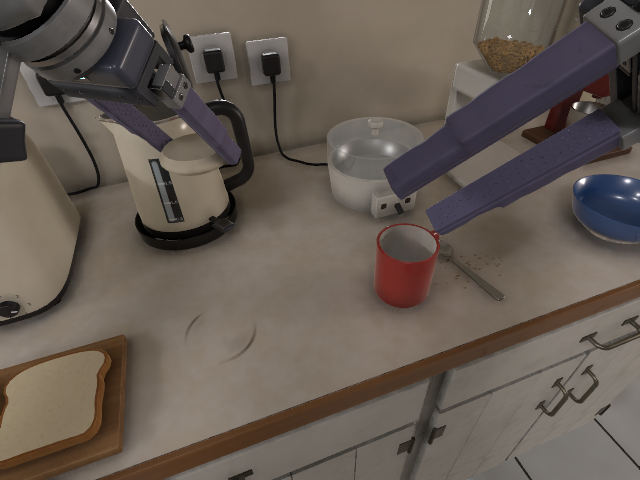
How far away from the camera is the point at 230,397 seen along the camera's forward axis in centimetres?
43.5

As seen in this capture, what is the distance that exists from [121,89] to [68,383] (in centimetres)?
35.6

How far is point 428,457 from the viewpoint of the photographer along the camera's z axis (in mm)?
764

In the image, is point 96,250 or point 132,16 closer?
point 132,16

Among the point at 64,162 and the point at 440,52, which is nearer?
the point at 64,162

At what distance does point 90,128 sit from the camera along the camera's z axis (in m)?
0.732

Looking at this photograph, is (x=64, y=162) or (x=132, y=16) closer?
(x=132, y=16)

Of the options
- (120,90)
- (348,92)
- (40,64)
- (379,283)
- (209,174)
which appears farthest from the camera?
(348,92)

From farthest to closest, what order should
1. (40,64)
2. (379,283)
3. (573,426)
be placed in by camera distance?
(573,426), (379,283), (40,64)

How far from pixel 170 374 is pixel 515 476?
1.173 meters

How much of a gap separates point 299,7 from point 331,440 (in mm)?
769

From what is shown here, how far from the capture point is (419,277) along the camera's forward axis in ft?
1.571

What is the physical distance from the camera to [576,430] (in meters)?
1.230

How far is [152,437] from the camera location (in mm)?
404

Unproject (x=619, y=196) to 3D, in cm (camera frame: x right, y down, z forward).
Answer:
(52.9, -7.7, 65.8)

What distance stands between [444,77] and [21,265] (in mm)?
942

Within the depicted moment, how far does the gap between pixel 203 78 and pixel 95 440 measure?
63.4 centimetres

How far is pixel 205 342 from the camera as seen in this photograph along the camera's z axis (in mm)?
493

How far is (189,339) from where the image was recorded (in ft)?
1.634

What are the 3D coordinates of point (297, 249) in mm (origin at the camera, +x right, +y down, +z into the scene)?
(-38, 16, 626)

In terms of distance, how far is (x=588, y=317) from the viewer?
1.959 feet

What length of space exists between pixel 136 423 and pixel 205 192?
0.345 metres

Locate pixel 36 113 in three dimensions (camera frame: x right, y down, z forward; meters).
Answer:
(-0.523, -0.233, 0.687)
